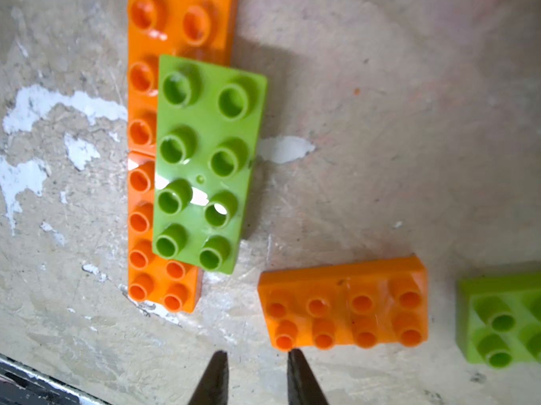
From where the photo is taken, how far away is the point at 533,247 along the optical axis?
0.10m

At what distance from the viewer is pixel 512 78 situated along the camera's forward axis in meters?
0.09

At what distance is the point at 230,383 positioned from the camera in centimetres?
14.5

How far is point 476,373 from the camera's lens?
0.12 metres

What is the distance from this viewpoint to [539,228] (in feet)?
0.32

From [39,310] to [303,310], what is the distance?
153mm

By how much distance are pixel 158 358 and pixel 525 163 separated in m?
0.18

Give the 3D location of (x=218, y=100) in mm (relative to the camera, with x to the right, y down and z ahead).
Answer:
(-14, -26, 74)

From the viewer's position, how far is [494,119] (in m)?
0.09

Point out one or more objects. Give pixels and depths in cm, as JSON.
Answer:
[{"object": "loose orange brick", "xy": [344, 306], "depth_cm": 10.6}]

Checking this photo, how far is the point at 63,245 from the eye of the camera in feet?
0.42

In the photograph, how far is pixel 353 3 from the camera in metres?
0.08

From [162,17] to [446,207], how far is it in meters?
0.11

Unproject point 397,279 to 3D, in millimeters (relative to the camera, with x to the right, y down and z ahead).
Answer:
(46, 27, 101)

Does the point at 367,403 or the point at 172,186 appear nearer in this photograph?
the point at 172,186

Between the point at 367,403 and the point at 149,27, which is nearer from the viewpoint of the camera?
the point at 149,27

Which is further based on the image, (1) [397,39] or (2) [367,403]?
(2) [367,403]
